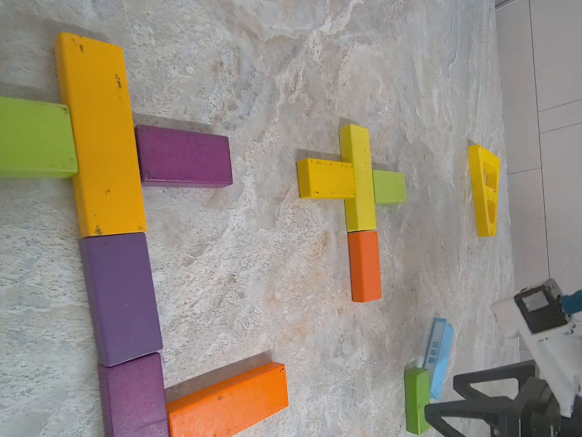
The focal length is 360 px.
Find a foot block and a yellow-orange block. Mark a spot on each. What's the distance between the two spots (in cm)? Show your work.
Foot block: at (211, 415), depth ≈ 21.3 cm
Yellow-orange block: at (91, 62), depth ≈ 17.5 cm
Difference across the image ≈ 18.1 cm
Depth difference = 21.3 - 17.5 = 3.8 cm
Total distance = sqrt(difference across the image^2 + depth difference^2) = sqrt(18.1^2 + 3.8^2) = 18.5 cm
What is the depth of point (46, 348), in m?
0.170
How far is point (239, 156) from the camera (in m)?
0.251
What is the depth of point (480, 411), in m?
0.304
